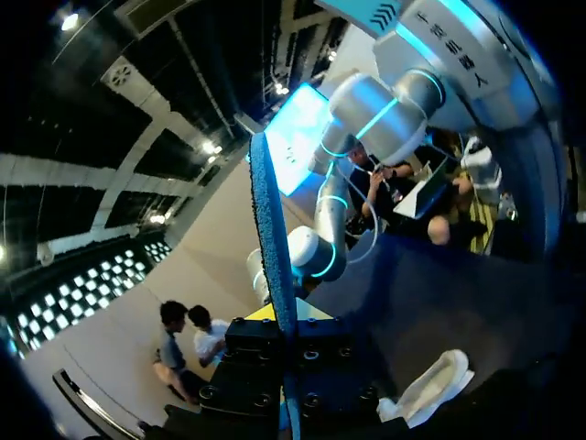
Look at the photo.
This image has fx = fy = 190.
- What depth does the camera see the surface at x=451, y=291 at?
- 365mm.
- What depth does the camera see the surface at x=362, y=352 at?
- 469mm.
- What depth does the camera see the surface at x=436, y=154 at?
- 1639mm.
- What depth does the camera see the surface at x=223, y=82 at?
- 4068mm.
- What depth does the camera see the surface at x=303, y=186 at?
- 2160mm.
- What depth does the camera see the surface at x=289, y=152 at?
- 1791mm.
